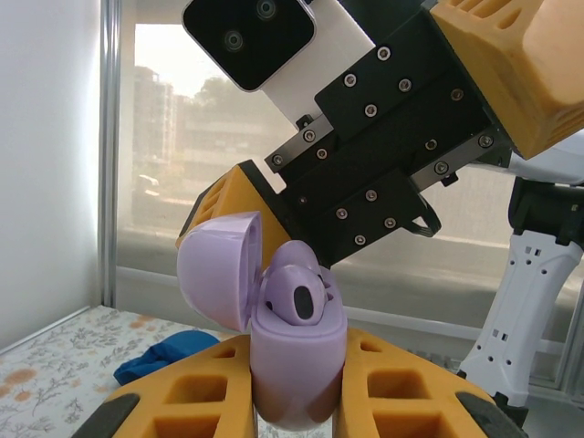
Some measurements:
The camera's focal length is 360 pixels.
Input: What's the z-distance of the lilac charging case at <297, 365> from the camera? Give it in cm.
Output: about 7 cm
Input: I'd like the distance from the camera to pixel <275, 412>. Give it in cm.
Output: about 7 cm
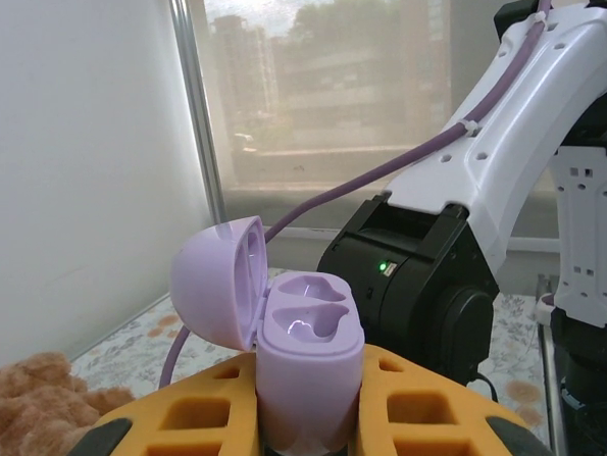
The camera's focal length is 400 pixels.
Input: What's the z-distance of pixel <5, 439> from the camera? Give it in cm.
Output: about 43 cm
Input: I'd like the distance from the camera to the lilac charging case at <308, 359>. Give it in cm.
Output: about 7 cm
